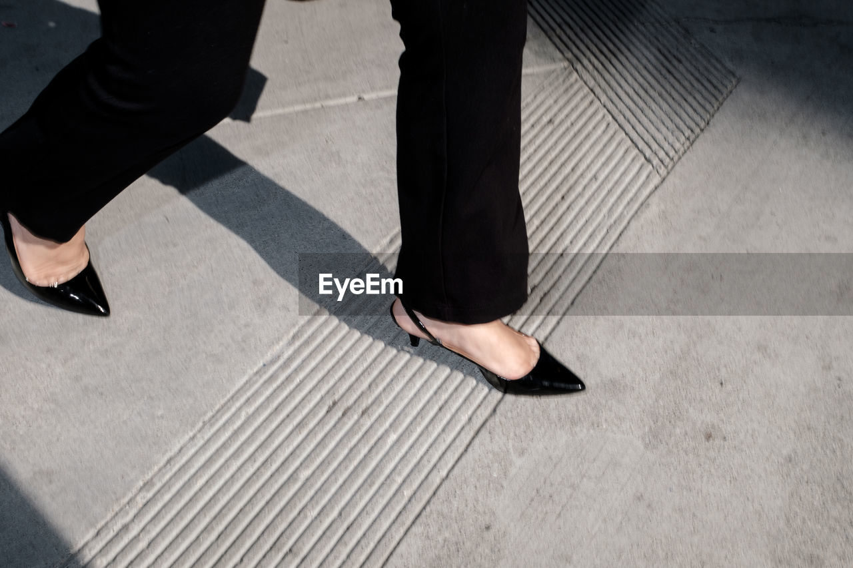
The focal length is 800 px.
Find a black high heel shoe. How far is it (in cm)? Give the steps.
Position in the image: (524, 385)
Opposite edges: (390, 317), (585, 389)
Size in pixels = sqrt((585 - 390)**2 + (389 - 317)**2) = 208 px
Physical size ~ 25.0 cm
Depth = focal length * physical size / size in pixels = 800 * 25.0 / 208 = 96.2 cm
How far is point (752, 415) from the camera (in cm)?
98.1
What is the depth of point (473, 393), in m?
0.983
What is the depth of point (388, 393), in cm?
97.5
